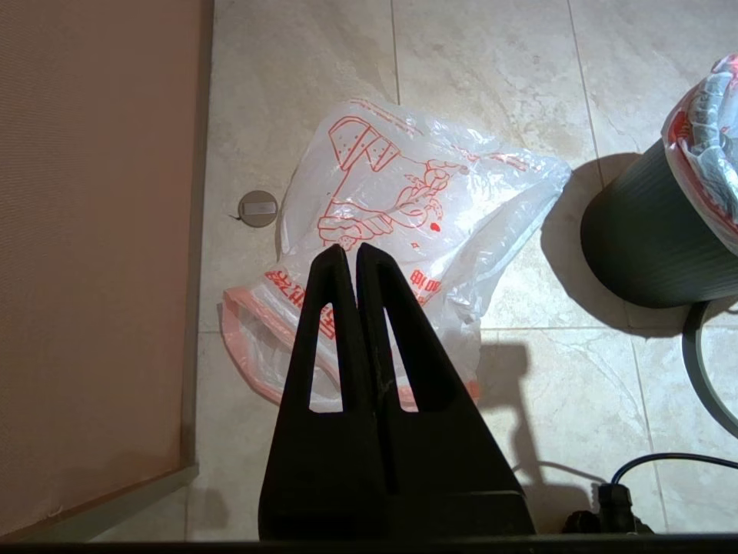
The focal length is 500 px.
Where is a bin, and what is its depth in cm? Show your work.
Position in the image: (644, 238)
Endpoints: (607, 184), (708, 300)
Apparent size = √((708 − 607)² + (300 − 184)²) = 154 px
True size ≈ 18.7 cm
Depth = focal length × true size ÷ apparent size = 500 × 18.7 ÷ 154 = 60.7 cm
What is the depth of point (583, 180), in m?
0.767
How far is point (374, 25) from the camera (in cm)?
84.2
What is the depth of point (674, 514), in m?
0.633
